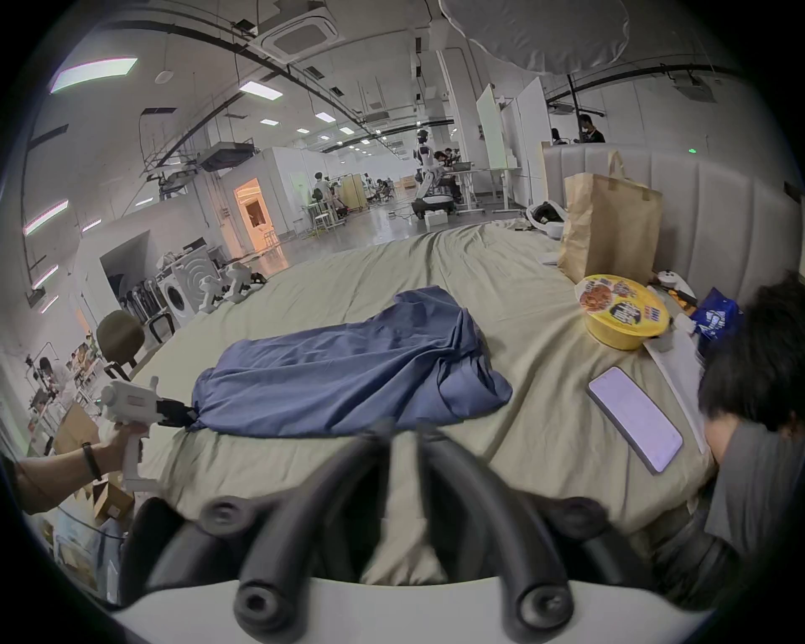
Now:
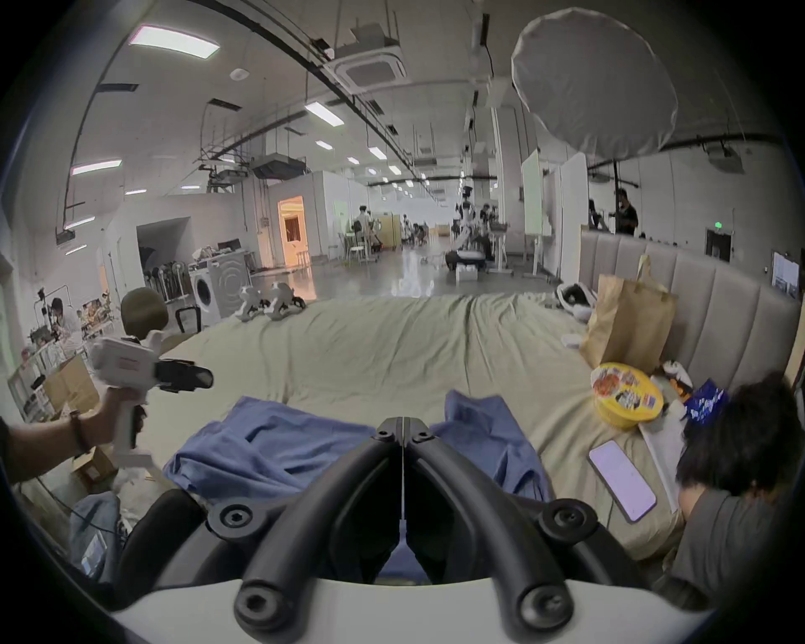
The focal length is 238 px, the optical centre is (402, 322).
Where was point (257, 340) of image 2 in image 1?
[219, 326]
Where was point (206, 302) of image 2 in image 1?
[181, 307]
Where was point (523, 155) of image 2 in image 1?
[477, 93]
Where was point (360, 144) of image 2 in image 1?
[306, 112]
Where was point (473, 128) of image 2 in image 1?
[421, 74]
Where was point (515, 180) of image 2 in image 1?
[473, 119]
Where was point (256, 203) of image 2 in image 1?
[212, 197]
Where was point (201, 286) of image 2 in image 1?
[173, 293]
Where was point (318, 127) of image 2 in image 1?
[257, 105]
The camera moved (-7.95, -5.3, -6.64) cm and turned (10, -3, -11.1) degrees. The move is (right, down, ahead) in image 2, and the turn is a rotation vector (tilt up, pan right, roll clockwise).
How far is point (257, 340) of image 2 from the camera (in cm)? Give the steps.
Match in image 1: (219, 326)
Lens distortion: too large to triangulate
Estimated depth ≈ 82.9 cm
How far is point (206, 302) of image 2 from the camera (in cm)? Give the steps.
Match in image 1: (181, 307)
Lens distortion: too large to triangulate
Estimated depth ≈ 225.2 cm
